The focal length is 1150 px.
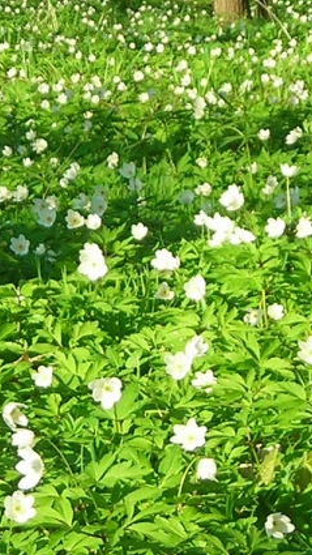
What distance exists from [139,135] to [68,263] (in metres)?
2.48

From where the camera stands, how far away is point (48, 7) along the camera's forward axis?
11.8m

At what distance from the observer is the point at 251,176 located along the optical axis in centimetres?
567

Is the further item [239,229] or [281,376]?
[239,229]

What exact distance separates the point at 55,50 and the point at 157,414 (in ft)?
22.2

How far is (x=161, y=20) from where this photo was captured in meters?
11.6

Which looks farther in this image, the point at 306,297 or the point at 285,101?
the point at 285,101

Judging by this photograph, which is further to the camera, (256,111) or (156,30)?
(156,30)

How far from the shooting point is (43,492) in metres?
2.61

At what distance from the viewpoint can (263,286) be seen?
401 cm

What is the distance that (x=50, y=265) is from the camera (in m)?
4.67

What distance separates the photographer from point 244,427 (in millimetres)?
3054

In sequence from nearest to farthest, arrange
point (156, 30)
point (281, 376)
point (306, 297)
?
point (281, 376)
point (306, 297)
point (156, 30)

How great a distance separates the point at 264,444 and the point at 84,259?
1196 millimetres

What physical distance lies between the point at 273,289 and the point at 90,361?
0.85 meters

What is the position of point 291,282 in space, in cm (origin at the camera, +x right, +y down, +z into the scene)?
(48, 2, 412)

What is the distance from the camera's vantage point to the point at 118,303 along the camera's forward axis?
12.9ft

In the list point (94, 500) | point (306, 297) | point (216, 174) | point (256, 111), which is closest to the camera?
point (94, 500)

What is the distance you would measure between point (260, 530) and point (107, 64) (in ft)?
22.1

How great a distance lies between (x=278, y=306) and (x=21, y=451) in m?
1.27

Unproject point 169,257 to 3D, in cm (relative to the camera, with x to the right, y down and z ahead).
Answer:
(4, -6, 382)

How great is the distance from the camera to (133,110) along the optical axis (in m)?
7.34

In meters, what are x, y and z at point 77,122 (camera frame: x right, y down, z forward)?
(-0.48, -0.95, 7.10)
